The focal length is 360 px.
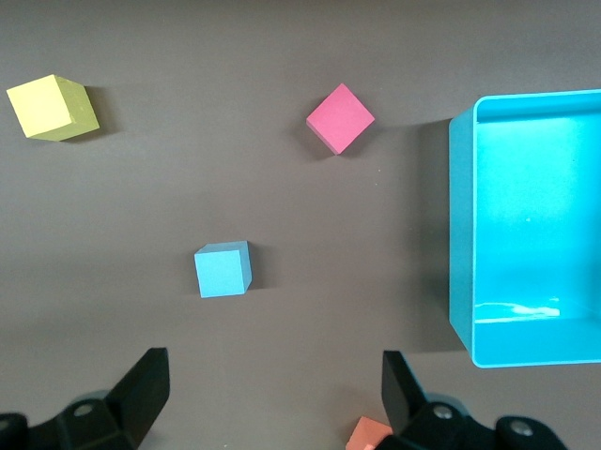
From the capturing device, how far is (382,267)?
52.8cm

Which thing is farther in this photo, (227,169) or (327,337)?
(327,337)

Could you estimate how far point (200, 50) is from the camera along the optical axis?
1.582 feet

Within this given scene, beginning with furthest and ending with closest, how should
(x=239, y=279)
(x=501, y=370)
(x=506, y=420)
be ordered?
(x=501, y=370) → (x=239, y=279) → (x=506, y=420)

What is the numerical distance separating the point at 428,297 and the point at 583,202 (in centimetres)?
25.2

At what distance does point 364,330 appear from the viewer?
54.5 centimetres

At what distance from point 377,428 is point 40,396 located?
0.534 metres

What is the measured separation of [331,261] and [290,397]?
0.757ft

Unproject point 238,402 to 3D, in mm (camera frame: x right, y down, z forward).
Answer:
(-101, 278, 570)

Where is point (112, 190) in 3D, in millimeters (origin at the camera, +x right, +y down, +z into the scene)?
(-273, -51, 517)

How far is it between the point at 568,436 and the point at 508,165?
442 millimetres

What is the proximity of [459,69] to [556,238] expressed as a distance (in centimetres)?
27.5

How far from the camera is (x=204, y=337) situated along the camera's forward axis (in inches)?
21.72

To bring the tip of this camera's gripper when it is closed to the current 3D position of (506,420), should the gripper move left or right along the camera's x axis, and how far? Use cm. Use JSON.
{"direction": "right", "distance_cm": 6.7}

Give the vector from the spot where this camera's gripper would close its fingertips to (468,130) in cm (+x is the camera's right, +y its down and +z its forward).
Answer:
(20.3, -17.1, 25.7)

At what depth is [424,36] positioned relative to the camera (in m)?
0.474

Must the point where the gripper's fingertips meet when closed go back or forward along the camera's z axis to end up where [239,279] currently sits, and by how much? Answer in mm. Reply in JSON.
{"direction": "forward", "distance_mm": 305}

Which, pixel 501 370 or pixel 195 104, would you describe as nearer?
pixel 195 104

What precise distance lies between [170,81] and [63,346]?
0.435 m

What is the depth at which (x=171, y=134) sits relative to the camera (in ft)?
1.646

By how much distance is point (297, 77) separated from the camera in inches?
19.12

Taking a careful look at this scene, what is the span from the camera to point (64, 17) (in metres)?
0.478

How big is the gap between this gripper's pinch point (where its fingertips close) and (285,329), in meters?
0.396

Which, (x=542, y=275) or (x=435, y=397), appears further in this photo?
(x=435, y=397)

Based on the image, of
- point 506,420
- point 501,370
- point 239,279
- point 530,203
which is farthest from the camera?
point 501,370

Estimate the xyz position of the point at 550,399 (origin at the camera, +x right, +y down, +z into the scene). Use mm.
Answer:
(384, 269, 558)

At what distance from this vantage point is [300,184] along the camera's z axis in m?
0.510
